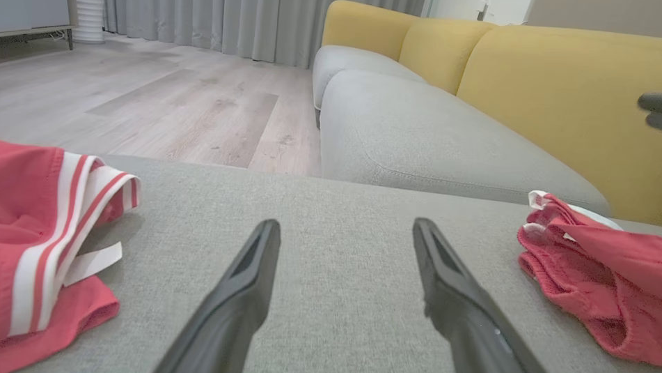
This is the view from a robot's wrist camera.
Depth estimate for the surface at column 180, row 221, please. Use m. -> 0.281 metres
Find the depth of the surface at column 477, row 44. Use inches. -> 59.6 inches
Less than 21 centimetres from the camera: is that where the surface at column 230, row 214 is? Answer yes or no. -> No
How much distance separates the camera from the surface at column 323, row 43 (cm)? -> 277.2 centimetres
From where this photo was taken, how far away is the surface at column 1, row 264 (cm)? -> 15.6 centimetres
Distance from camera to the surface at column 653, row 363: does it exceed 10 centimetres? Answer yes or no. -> Yes
